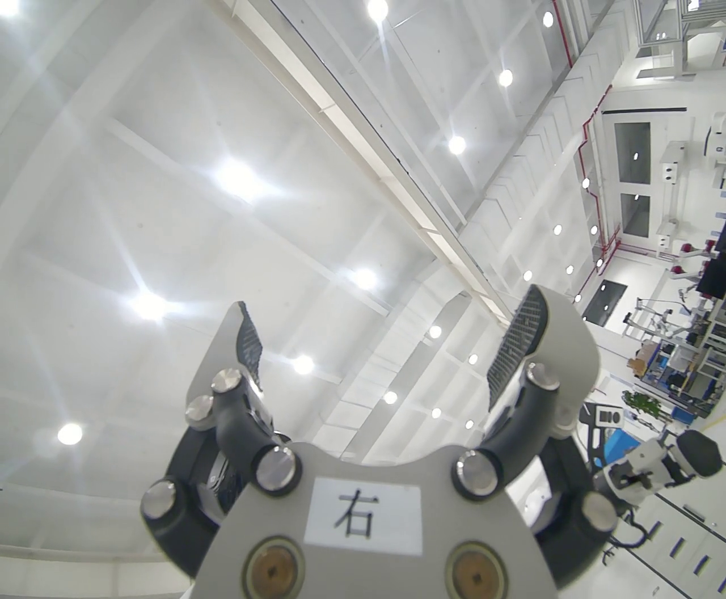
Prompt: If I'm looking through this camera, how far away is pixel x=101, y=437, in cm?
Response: 298.1

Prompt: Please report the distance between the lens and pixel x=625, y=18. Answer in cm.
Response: 474.2

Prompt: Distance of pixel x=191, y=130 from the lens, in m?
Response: 2.734

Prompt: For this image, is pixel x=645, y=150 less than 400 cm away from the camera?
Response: No.

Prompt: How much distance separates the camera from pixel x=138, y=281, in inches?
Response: 110.5

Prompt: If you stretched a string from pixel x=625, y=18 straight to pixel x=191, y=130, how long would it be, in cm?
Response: 830.2

